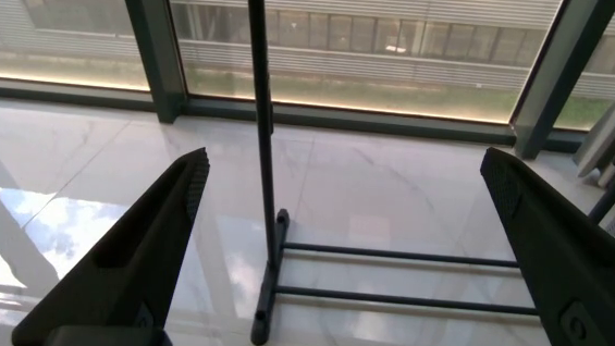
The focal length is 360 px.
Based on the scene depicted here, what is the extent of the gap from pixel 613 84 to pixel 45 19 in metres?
2.244

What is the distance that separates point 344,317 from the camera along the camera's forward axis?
35.31 inches

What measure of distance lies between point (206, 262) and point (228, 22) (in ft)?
2.989

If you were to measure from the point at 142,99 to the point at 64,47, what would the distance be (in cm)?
37.8

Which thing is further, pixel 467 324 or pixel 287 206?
pixel 287 206

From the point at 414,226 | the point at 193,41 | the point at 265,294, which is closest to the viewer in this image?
the point at 265,294

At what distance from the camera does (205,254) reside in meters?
1.032

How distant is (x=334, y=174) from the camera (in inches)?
51.54

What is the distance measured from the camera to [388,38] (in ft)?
4.387

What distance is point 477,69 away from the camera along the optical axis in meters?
1.376

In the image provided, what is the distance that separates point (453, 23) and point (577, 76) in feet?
1.479

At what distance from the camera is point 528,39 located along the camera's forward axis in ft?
4.226

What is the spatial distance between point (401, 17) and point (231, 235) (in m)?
0.973

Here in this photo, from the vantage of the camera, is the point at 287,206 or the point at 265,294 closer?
the point at 265,294

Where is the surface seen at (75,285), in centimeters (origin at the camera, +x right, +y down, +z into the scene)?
(-8.5, 4.1, 13.1)

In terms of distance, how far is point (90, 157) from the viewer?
133.7cm

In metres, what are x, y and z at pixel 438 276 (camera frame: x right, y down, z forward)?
(0.364, 0.292, 0.990)

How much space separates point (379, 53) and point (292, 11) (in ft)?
1.214

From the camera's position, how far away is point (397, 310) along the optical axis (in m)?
0.915

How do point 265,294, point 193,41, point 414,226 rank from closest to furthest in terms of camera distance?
point 265,294
point 414,226
point 193,41

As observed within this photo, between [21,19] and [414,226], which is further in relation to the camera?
[21,19]

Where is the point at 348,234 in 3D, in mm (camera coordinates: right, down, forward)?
(126, 190, 1098)

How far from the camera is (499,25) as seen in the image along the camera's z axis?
1266mm
